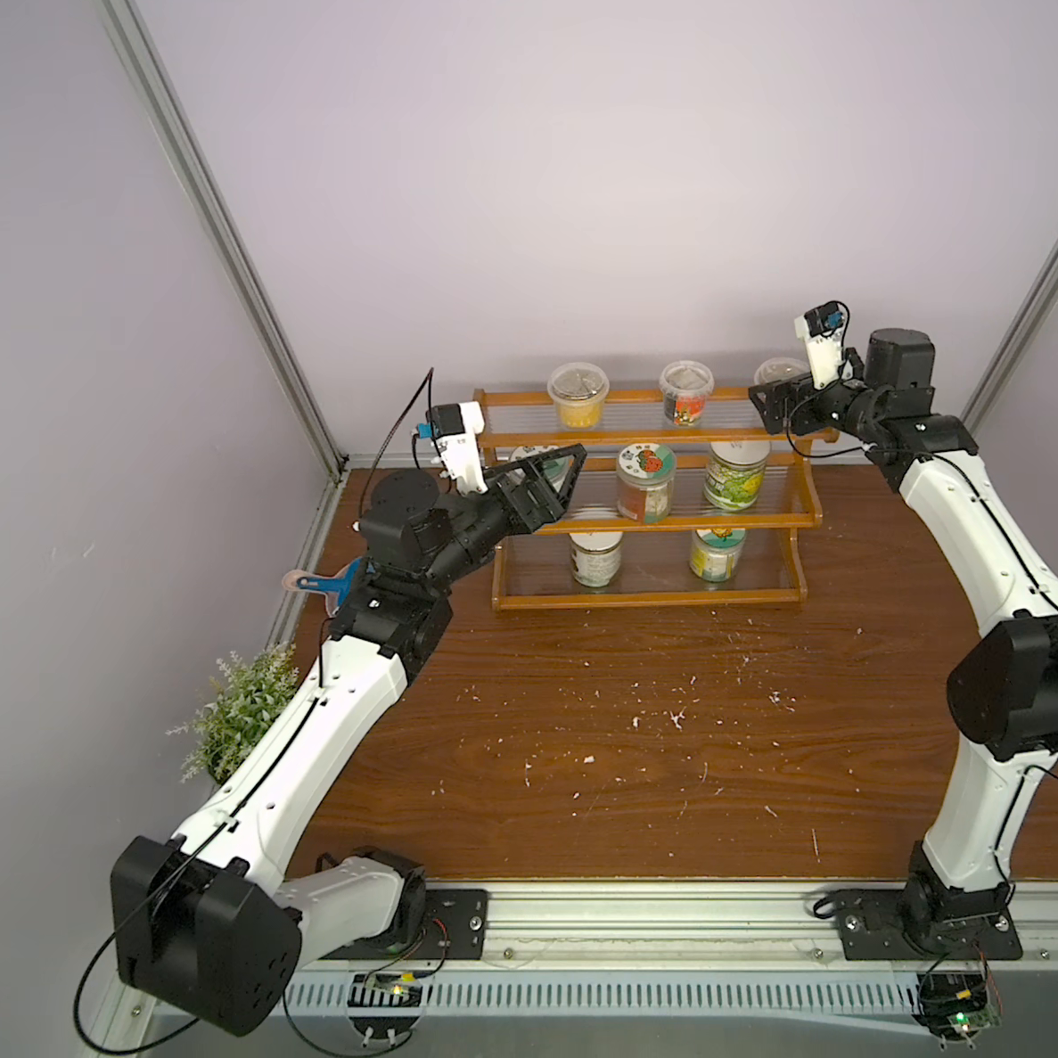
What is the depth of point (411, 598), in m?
0.568
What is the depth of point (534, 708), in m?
0.930
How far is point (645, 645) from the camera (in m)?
0.986
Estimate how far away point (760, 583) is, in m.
1.230
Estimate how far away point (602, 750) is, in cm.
88.3
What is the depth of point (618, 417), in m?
0.894
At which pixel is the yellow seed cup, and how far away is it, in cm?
(578, 389), 83.7 cm
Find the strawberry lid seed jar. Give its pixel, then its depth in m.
(646, 470), 0.888 m
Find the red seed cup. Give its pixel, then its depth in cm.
(685, 384), 84.1 cm
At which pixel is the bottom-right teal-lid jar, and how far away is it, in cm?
(715, 555), 99.7 cm
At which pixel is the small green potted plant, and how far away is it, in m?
(248, 690), 0.757 m
